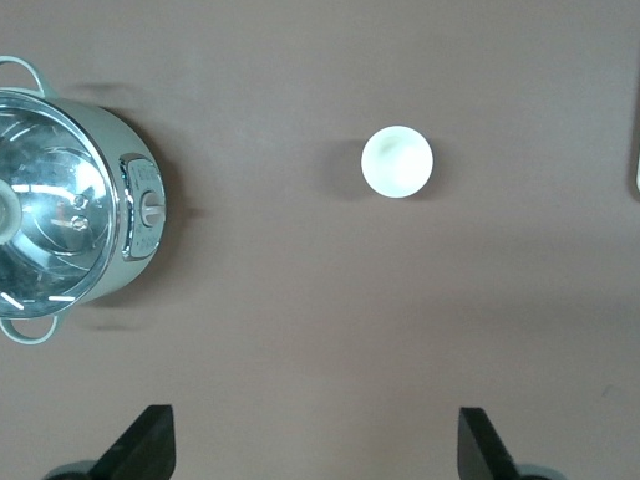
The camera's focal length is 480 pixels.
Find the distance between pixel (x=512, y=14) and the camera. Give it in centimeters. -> Seen from the camera, pixel (x=512, y=14) lies at a depth of 56.9 cm.
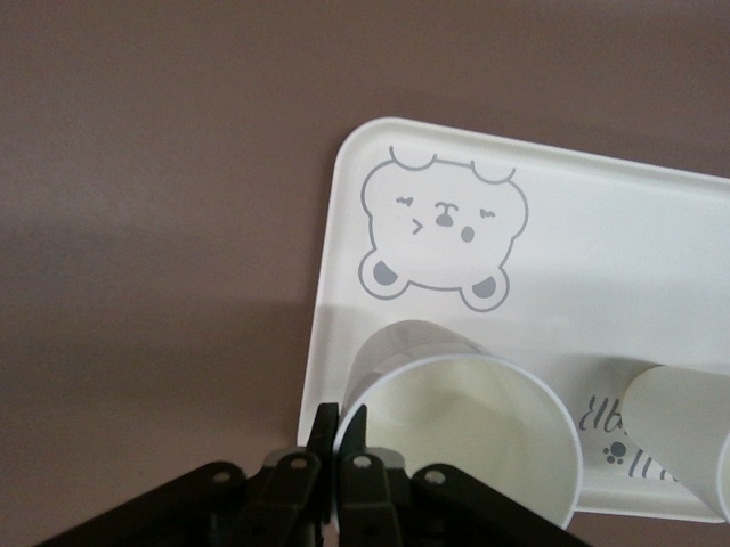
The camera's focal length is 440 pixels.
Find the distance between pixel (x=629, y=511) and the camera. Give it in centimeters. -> Seen from the camera, pixel (x=629, y=511) lies at a depth of 28.4 cm.
